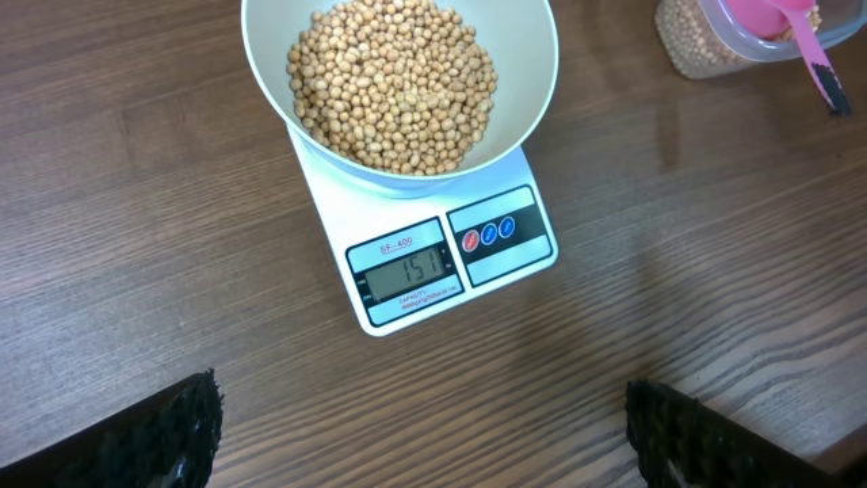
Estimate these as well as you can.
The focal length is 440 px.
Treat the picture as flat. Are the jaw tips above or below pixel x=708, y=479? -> above
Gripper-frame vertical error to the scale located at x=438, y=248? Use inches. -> 2.5 down
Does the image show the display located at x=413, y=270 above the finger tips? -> yep
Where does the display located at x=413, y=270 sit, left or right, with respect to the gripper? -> left
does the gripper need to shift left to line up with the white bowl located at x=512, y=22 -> nope
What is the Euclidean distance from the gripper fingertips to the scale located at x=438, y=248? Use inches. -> 8.2
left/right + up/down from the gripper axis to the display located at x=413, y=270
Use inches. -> 0.5 to the left, then 2.9 down
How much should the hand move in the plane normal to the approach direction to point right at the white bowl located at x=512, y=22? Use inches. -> 1.9 to the right, then 3.0 up
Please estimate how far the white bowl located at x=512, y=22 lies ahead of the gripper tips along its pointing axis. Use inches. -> 9.4
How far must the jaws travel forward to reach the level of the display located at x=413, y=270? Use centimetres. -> 18.8
